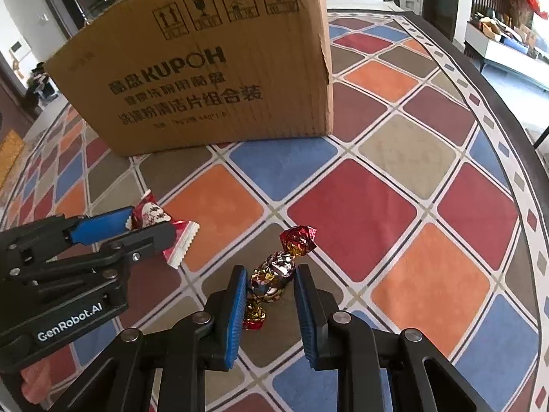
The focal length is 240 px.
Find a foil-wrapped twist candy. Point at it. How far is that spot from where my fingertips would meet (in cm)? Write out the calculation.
Where the fingertips would meet: at (272, 273), depth ≈ 12.9 cm
Foil-wrapped twist candy: at (267, 282), depth ≈ 11.0 cm
Forward = object depth - fingertip depth = 11.0 - 12.9 = -1.9 cm
Right of the fingertips ≈ -0.2 cm
Down from the fingertips ≈ -0.1 cm
Total distance = √(forward² + right² + down²) = √((-1.9)² + (-0.2)² + (-0.1)²) = 1.9 cm
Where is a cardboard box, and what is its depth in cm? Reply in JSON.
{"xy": [220, 50], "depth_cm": 12.2}
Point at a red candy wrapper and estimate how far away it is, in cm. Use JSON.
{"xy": [148, 213], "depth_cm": 15.1}
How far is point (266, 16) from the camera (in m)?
0.100
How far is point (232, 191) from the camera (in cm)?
18.0
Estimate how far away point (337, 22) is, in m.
0.327
